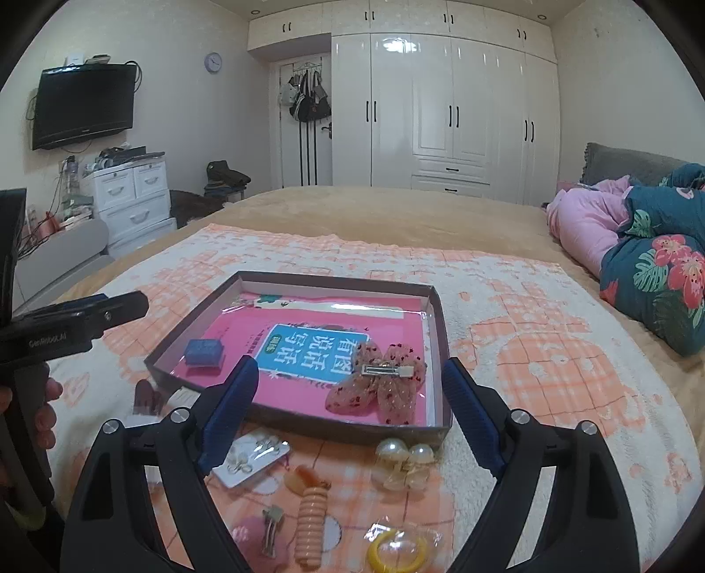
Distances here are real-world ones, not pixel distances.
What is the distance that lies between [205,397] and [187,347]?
230 mm

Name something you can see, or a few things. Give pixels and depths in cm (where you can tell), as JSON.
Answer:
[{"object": "peach coil tie", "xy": [310, 519]}, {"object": "small blue box", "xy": [203, 351], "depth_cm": 26.0}, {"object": "yellow ring", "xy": [396, 550]}, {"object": "pink bow hair clip", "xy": [378, 383], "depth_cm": 23.2}, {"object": "shallow brown tray", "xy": [434, 308], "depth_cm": 33.5}, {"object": "earring card", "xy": [250, 459], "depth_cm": 17.0}]

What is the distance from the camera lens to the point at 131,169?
104.1 centimetres

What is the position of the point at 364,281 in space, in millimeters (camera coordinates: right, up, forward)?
(20, 12, 380)

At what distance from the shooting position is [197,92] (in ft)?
5.336

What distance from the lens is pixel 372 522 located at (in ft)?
0.446

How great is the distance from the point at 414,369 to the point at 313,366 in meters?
0.106

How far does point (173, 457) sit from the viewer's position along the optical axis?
50 millimetres

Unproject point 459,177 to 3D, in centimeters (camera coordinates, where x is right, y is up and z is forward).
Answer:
(106.5, 109.0, 230.8)

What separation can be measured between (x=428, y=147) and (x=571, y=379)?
100.06 inches

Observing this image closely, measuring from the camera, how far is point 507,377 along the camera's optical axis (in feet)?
0.822

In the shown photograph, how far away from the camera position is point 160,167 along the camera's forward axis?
1253 millimetres

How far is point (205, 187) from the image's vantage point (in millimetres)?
2107

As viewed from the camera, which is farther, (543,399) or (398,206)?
(398,206)

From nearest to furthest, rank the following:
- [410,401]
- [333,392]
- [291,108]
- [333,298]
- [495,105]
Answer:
[410,401] < [333,392] < [333,298] < [495,105] < [291,108]

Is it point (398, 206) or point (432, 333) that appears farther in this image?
point (398, 206)

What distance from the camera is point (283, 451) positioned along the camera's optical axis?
18.4cm

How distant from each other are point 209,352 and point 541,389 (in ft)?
1.206
